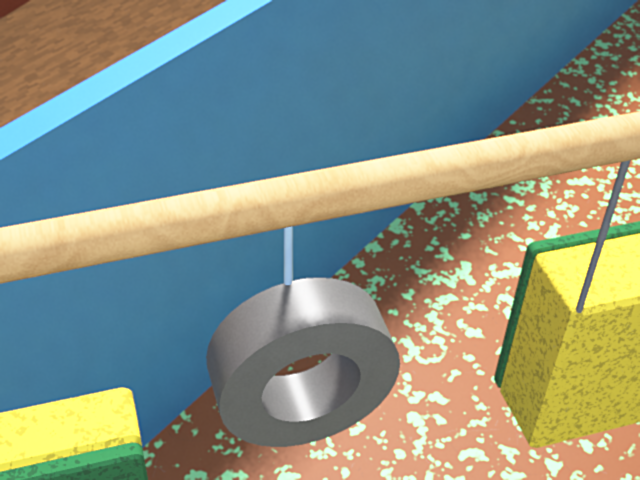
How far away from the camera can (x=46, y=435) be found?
27.8cm

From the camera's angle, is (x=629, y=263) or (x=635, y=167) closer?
(x=629, y=263)

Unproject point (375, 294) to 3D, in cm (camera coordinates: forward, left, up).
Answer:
(80.3, -4.7, -4.6)

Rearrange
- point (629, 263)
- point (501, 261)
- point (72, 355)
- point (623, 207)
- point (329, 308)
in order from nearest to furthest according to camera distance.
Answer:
point (329, 308)
point (629, 263)
point (72, 355)
point (501, 261)
point (623, 207)

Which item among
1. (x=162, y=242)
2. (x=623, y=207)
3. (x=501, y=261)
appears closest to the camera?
(x=162, y=242)

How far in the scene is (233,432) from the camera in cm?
29.4

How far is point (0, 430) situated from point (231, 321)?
7.5 centimetres

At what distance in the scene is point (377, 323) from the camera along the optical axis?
0.285 metres

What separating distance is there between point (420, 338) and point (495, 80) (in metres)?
0.294

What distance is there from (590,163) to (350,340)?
8.9 centimetres

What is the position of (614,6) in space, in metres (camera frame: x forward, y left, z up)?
(1.118, -0.350, 0.278)

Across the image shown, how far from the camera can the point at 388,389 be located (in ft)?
0.996

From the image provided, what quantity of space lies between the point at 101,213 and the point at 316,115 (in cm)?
43.7

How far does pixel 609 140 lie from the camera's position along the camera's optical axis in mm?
278

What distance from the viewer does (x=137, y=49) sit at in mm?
2804

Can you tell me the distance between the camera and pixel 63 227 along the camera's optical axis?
242 millimetres

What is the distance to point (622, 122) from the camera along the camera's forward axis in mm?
281

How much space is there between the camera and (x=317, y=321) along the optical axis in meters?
0.272

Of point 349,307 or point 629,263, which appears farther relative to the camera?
point 629,263

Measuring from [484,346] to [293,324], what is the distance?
0.515 metres

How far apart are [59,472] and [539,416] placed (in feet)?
0.658

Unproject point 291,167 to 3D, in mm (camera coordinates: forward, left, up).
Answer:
(677, 20, 52)

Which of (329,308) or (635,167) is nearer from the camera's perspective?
(329,308)
